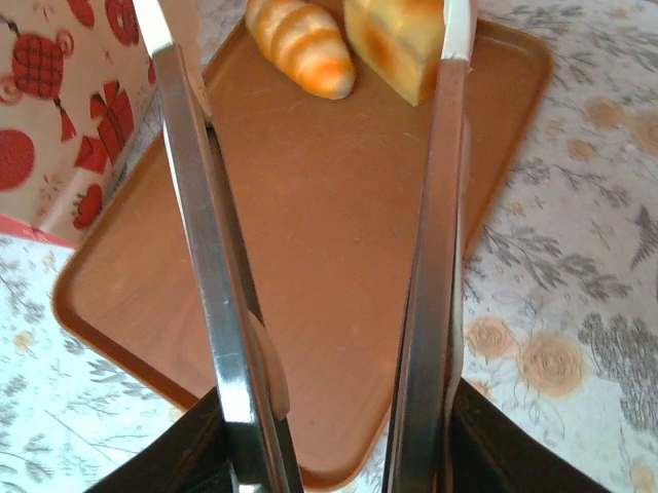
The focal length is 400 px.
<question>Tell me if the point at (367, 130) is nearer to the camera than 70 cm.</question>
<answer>yes</answer>
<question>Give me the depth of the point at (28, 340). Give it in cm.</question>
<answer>31.2 cm</answer>
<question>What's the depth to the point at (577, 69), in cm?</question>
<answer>32.3 cm</answer>
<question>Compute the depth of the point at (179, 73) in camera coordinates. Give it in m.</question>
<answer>0.086 m</answer>
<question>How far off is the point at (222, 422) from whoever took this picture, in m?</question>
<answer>0.072 m</answer>
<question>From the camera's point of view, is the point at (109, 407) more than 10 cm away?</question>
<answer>yes</answer>
